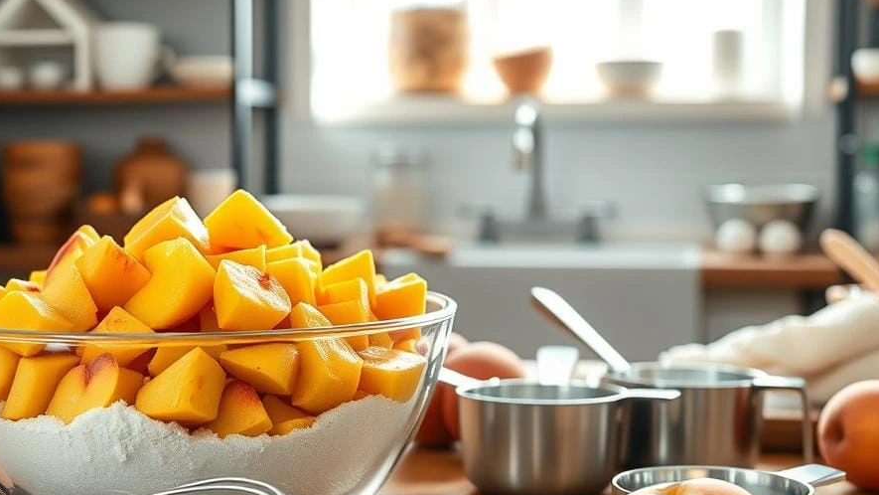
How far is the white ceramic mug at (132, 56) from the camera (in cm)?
349.6
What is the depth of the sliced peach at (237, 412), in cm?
77.1
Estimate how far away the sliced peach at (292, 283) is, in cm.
82.9
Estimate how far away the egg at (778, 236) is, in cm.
305.1
